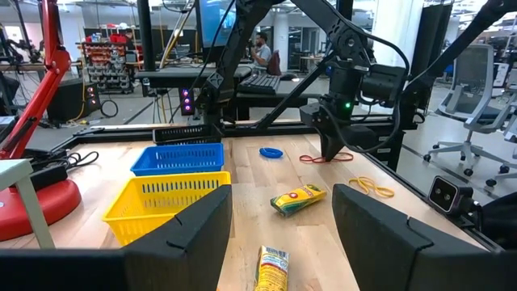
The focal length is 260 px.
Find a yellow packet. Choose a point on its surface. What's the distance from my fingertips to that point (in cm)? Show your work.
Where the fingertips would meet: at (285, 194), depth: about 11.0 cm
Yellow packet: at (273, 258), depth: about 28.7 cm
Forward = object depth - fingertip depth = 28.7 - 11.0 = 17.7 cm
Right of the fingertips: about 0.4 cm
Down from the fingertips: about 10.2 cm
Total distance = sqrt(forward^2 + right^2 + down^2) = sqrt(17.7^2 + 0.4^2 + 10.2^2) = 20.4 cm
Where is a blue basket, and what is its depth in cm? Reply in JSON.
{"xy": [164, 160], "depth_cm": 53.1}
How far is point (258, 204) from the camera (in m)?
0.43
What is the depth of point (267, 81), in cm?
118.2
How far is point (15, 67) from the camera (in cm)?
396.9
